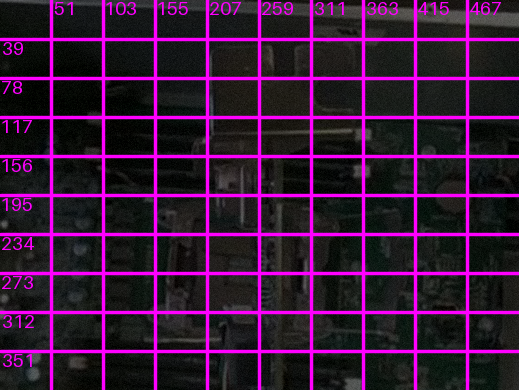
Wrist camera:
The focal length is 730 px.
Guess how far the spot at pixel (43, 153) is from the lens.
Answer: Approximately 41.2 centimeters
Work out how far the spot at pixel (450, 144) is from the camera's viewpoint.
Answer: Approximately 41.8 centimeters
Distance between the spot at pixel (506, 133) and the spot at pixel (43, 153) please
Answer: Approximately 26.0 centimeters
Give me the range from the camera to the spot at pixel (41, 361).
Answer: Approximately 38.8 centimeters
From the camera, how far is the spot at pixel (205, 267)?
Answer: Approximately 40.0 centimeters
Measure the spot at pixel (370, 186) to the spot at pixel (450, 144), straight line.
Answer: Approximately 5.0 centimeters
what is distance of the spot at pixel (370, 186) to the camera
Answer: Approximately 41.1 centimeters
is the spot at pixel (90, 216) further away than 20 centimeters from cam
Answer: Yes
